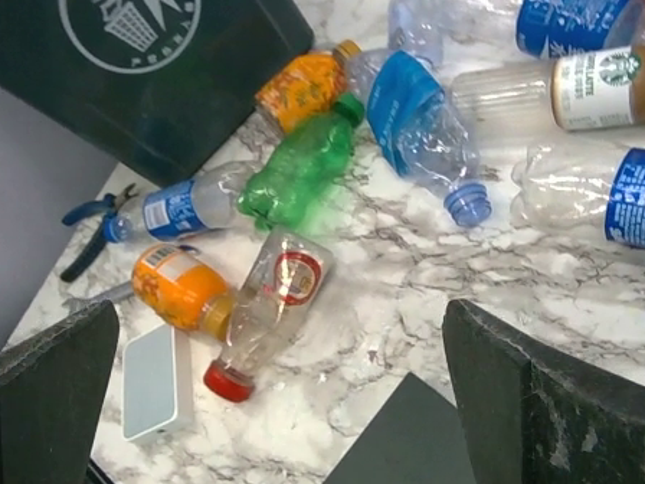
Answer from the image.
> Seen by the camera, which item is not farther left, the blue-labelled bottle at (425, 141) or the orange-banded bottle at (310, 84)?
A: the orange-banded bottle
B: the blue-labelled bottle
B: the blue-labelled bottle
> To decrease the gap between the blue-labelled bottle at (425, 141) and the orange-banded bottle at (310, 84) by moving only the blue-labelled bottle at (425, 141), do I sweep it left or right in the image?
A: left
B: right
A: left
